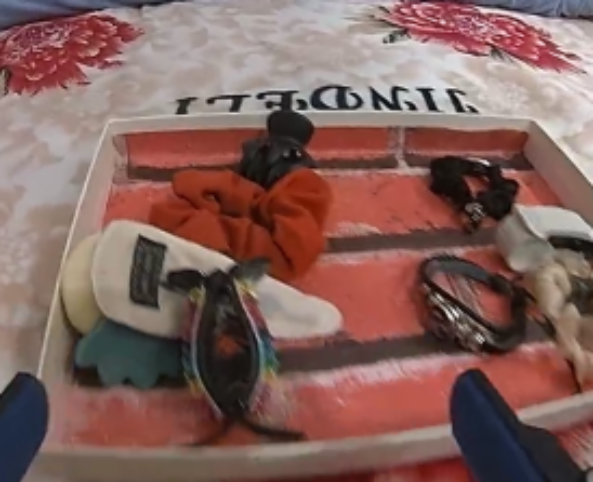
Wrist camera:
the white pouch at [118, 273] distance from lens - 207mm.
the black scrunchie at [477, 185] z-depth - 346mm.
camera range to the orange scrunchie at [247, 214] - 268mm.
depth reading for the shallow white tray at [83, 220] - 256mm.
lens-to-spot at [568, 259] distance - 272mm.
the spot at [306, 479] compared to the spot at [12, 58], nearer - The spot at [306, 479].
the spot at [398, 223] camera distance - 311mm.
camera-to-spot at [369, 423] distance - 210mm.
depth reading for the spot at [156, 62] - 494mm.
